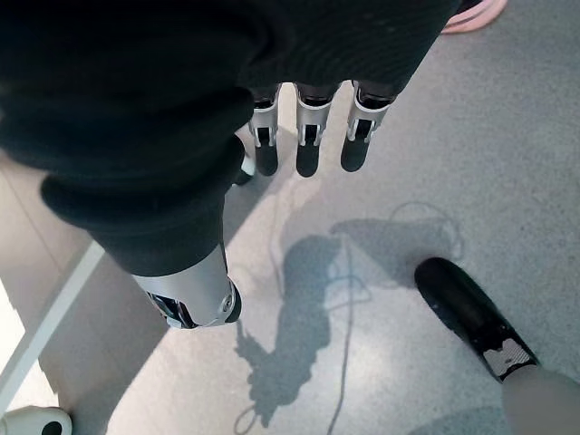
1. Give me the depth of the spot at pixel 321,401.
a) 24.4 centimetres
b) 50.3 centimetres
b
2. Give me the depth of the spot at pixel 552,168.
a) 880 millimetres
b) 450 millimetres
b
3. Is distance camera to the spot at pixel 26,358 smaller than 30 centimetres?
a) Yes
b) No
b
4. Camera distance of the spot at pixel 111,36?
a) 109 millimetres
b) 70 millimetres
b
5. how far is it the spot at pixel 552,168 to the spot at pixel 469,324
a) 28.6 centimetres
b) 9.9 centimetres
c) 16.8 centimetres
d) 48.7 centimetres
a
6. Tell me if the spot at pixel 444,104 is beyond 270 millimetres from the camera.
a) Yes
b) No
a
